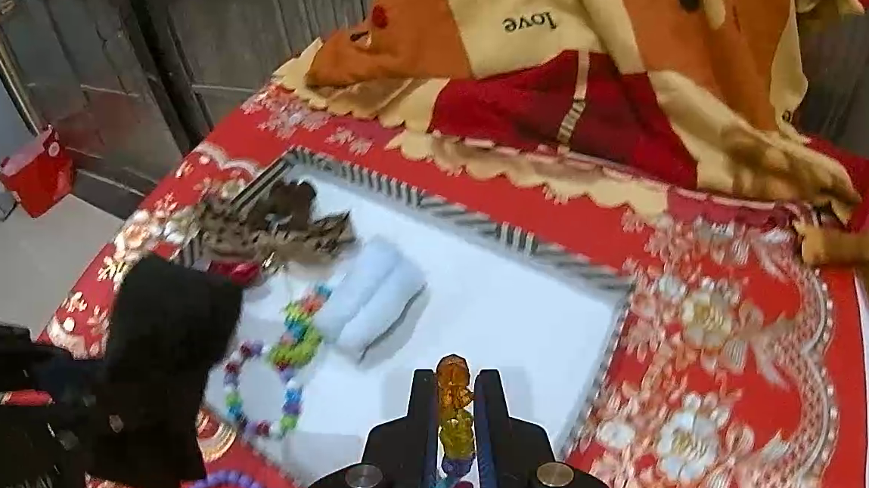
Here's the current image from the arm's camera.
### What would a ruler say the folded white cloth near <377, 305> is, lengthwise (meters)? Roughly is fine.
0.08

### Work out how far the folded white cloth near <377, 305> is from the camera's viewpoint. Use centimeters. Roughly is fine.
31

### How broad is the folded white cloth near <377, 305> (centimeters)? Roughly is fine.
5

